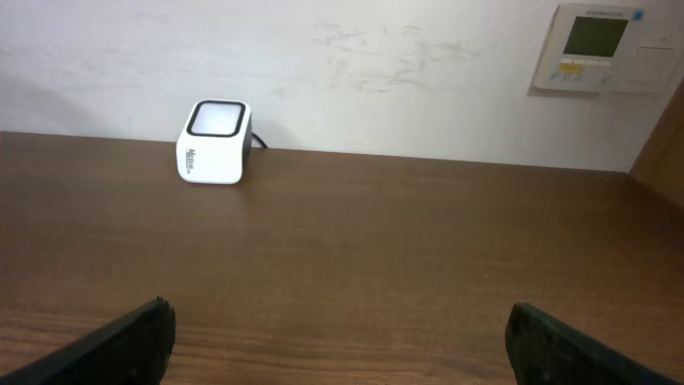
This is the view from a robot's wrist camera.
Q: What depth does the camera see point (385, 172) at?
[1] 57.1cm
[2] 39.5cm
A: [1] 57.1cm
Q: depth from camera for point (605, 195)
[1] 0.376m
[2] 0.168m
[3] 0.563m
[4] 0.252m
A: [3] 0.563m
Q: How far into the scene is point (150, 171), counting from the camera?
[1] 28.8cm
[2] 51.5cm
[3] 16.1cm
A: [2] 51.5cm
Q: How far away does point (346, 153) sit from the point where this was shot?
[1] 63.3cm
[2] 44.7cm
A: [1] 63.3cm
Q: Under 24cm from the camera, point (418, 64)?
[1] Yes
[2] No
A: [2] No
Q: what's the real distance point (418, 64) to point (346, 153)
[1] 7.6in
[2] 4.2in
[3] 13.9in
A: [1] 7.6in
